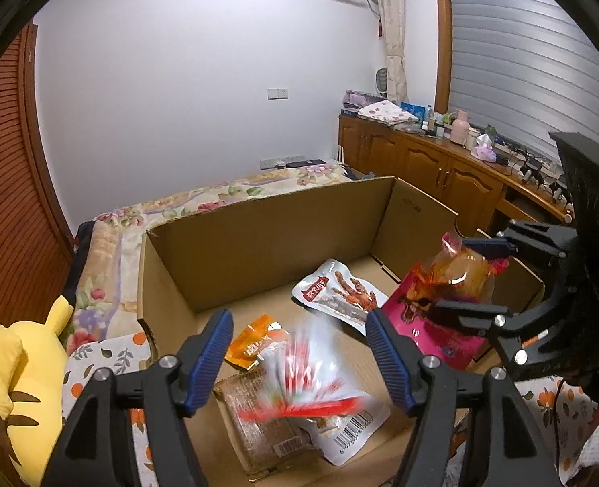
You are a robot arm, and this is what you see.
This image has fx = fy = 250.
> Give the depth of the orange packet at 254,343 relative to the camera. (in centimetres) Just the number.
22.7
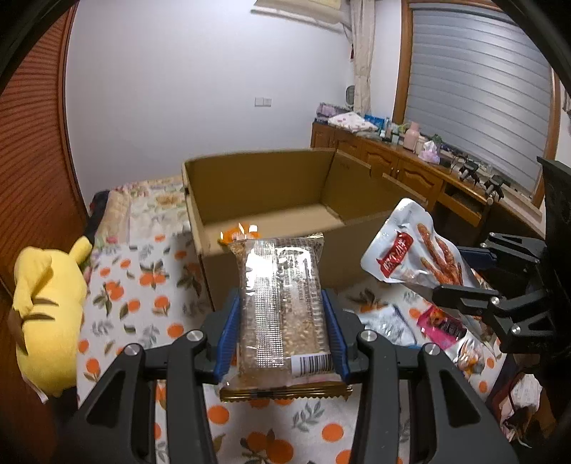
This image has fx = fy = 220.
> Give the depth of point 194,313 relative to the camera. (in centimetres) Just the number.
23.6
